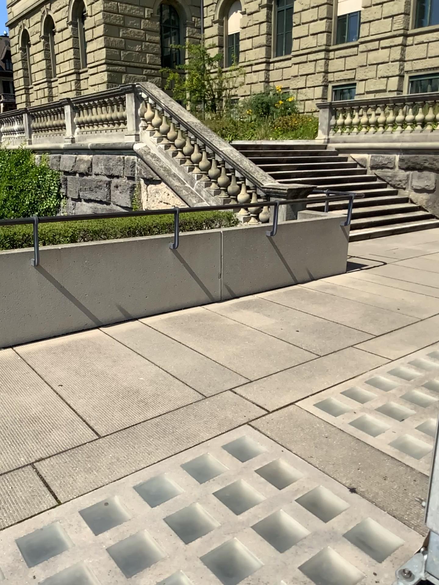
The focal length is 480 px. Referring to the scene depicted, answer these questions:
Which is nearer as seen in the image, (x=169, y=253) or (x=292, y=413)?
(x=292, y=413)

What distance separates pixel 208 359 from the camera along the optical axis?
12.4ft

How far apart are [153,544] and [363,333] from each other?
9.24 feet

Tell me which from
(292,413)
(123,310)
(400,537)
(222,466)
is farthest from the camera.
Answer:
(123,310)

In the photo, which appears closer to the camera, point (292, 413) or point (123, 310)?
point (292, 413)

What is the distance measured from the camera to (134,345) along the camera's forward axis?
4.01 metres

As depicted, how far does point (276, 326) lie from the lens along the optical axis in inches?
176

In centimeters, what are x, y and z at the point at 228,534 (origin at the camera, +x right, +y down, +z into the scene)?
(4, 104, 201)

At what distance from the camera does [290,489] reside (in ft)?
7.49

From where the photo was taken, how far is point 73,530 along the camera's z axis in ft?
6.66

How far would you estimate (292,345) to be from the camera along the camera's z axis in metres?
4.05

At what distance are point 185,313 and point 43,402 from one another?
1.99 m

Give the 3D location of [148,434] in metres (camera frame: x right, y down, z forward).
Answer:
(-0.40, 0.84, 2.74)

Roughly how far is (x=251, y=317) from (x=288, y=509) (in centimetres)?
265

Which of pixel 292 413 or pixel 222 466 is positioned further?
pixel 292 413

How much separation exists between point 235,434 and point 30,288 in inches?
87.3

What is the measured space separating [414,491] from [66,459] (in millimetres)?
1728

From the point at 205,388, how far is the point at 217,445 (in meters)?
0.71

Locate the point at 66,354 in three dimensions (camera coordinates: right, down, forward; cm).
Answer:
(-120, 54, 381)

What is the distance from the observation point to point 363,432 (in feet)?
9.12

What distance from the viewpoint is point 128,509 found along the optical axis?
2150mm

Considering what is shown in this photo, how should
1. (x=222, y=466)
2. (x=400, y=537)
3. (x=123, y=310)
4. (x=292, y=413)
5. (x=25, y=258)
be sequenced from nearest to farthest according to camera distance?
(x=400, y=537)
(x=222, y=466)
(x=292, y=413)
(x=25, y=258)
(x=123, y=310)

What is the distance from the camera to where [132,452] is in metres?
2.56
